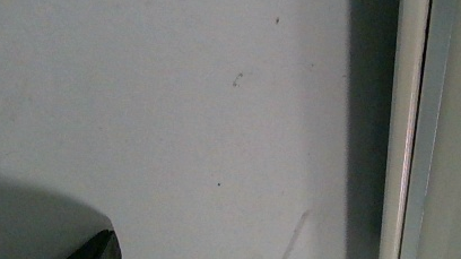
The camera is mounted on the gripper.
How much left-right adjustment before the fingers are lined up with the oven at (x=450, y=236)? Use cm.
6.6 right
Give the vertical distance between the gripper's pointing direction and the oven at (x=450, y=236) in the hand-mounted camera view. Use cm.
4.7 down
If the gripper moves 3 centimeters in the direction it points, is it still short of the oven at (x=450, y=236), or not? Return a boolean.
true
